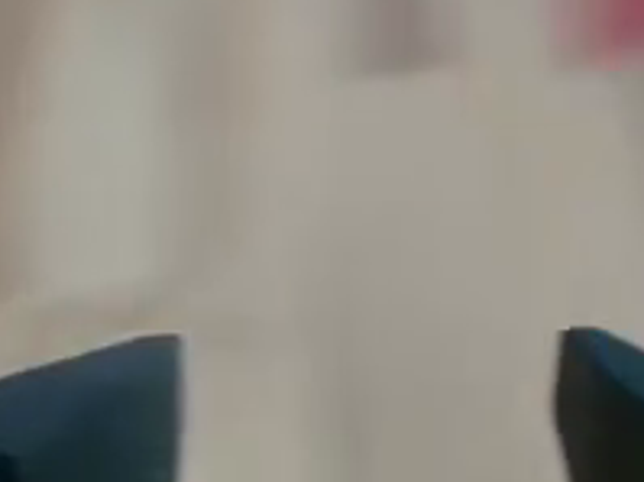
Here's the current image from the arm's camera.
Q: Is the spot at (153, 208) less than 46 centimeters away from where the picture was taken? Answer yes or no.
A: yes
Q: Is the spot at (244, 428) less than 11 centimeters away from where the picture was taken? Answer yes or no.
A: no
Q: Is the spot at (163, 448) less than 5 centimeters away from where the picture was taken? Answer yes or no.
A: no
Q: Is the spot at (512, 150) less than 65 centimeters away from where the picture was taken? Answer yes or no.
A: yes
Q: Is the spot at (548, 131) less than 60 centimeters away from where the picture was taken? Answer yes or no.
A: yes
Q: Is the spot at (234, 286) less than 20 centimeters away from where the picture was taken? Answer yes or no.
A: no
